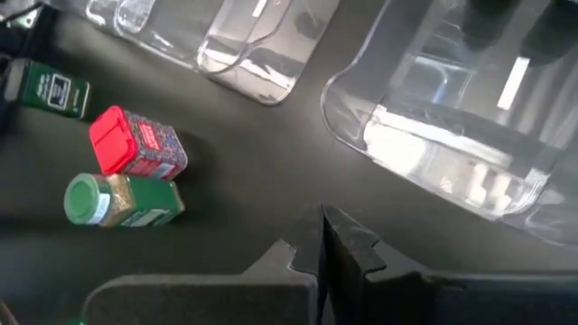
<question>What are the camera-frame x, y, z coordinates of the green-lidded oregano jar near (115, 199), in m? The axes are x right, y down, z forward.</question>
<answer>(-0.166, 0.032, 0.270)</answer>
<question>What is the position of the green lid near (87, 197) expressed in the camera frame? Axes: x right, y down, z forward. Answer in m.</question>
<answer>(-0.185, 0.028, 0.260)</answer>
